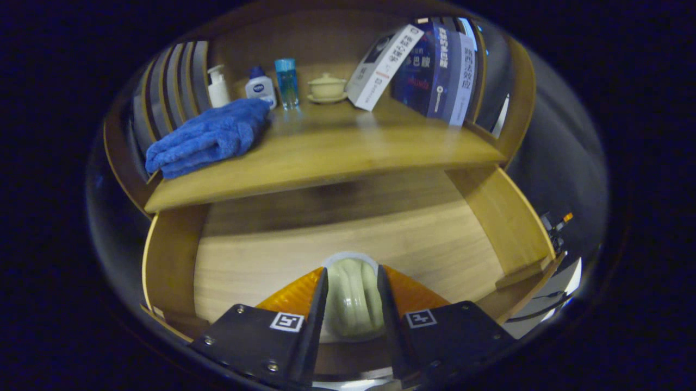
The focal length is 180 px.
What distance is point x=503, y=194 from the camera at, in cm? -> 19.8 centimeters
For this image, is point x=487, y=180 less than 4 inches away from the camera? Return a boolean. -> false
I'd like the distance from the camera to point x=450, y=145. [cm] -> 20.1 centimeters
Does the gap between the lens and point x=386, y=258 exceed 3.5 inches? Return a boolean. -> true
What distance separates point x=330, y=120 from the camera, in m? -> 0.248 meters
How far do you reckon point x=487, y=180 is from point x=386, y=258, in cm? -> 21.5 centimeters
